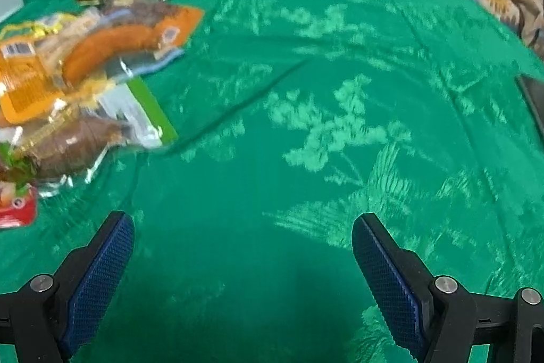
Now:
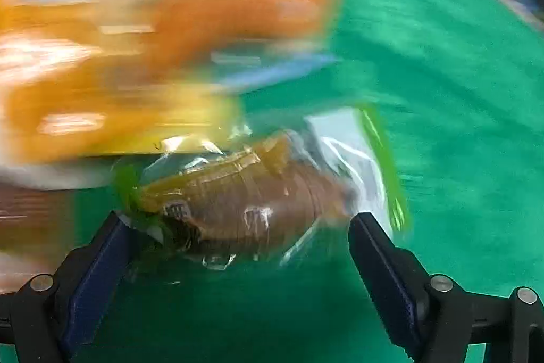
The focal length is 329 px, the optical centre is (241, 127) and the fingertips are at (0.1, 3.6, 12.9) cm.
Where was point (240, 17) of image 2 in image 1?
[117, 42]
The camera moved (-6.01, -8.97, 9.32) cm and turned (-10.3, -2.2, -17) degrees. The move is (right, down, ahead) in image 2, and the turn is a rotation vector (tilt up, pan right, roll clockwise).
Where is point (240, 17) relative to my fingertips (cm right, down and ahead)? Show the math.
In image 1: (117, 42)
Lens distortion: too large to triangulate
Depth: about 14.1 cm
Right of the camera: about 0.0 cm
Down from the camera: about -4.9 cm
From the fingertips = (right, down, depth) - fingertips = (0.0, -4.9, 14.1) - (0.1, 3.6, 12.9) = (-0.1, -8.5, 1.2) cm
Between the fingers? no
